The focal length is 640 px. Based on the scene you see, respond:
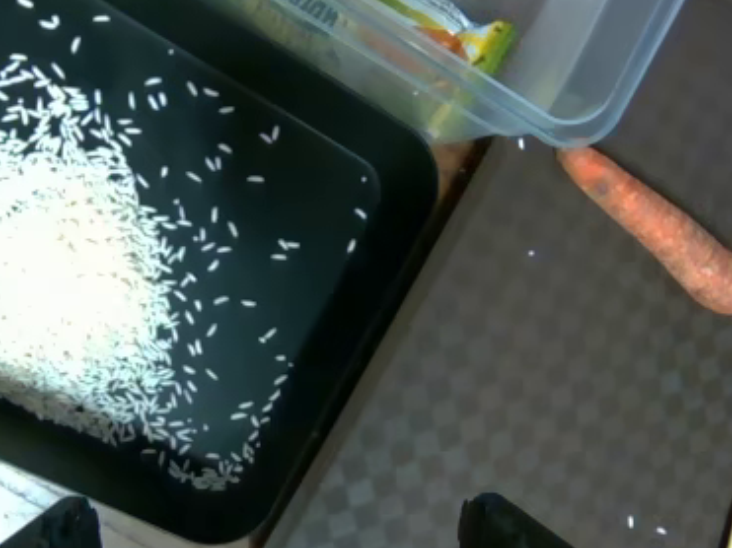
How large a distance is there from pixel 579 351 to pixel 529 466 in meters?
0.063

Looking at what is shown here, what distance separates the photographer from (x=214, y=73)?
0.889 ft

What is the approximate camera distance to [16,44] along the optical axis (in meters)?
0.245

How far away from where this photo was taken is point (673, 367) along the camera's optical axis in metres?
0.358

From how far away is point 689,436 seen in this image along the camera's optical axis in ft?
1.195

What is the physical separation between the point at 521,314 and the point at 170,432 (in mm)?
177

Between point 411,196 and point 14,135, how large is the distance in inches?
6.58

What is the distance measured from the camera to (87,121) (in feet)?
0.837

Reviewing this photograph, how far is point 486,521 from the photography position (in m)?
0.088

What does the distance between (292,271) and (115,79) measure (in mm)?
111

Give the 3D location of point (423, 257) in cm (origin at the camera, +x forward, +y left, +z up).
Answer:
(30.8, -2.6, 0.8)

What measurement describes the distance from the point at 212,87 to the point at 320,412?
5.79 inches

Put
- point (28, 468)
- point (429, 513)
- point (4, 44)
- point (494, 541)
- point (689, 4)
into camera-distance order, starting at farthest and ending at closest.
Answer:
point (689, 4) → point (429, 513) → point (4, 44) → point (28, 468) → point (494, 541)

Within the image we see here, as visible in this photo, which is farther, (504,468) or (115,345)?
(504,468)

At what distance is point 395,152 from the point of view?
0.280m

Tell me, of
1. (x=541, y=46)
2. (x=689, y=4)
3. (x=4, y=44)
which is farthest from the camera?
(x=689, y=4)

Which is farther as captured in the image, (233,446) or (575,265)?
(575,265)

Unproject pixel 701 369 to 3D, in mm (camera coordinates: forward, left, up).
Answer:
(364, -176, -51)

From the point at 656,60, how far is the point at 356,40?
0.196m

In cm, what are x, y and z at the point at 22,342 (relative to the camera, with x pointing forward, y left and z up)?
(25.0, 14.3, -2.8)

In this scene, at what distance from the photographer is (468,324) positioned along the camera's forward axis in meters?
0.317

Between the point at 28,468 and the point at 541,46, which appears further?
the point at 541,46

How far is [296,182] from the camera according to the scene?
287 millimetres
